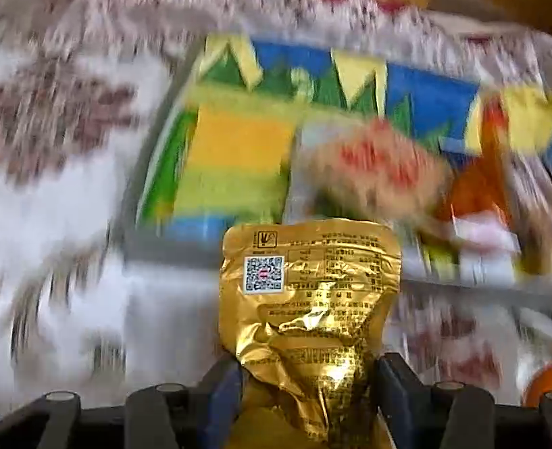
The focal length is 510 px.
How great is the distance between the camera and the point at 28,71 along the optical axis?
398 millimetres

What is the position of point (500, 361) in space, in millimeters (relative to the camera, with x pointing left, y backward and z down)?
(-131, -264, 80)

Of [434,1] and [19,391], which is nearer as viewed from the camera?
[19,391]

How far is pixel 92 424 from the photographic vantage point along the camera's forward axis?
3.44 inches

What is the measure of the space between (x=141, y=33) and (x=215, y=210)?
247mm

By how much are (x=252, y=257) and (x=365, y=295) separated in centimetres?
3.9

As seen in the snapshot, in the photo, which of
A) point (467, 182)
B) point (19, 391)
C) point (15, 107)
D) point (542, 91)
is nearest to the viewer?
point (19, 391)

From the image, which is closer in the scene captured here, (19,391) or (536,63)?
(19,391)

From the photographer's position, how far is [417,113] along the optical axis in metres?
0.442

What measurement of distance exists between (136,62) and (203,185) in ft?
0.585

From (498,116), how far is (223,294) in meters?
0.244

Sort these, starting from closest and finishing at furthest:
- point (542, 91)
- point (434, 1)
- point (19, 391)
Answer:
1. point (19, 391)
2. point (542, 91)
3. point (434, 1)

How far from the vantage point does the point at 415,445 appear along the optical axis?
0.099 meters

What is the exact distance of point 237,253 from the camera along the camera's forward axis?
16.7 cm

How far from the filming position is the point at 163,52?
18.24 inches

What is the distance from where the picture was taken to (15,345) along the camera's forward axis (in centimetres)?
21.9

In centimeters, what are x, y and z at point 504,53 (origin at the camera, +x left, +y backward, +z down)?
(-26.8, -52.8, -20.7)

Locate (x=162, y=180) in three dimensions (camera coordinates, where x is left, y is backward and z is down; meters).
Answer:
(0.074, -0.321, -0.029)

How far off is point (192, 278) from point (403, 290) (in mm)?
123

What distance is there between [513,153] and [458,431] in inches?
13.73

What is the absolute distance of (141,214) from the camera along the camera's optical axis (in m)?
0.283

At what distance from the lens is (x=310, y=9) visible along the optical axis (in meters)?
0.464

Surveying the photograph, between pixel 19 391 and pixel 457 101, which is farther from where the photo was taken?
pixel 457 101
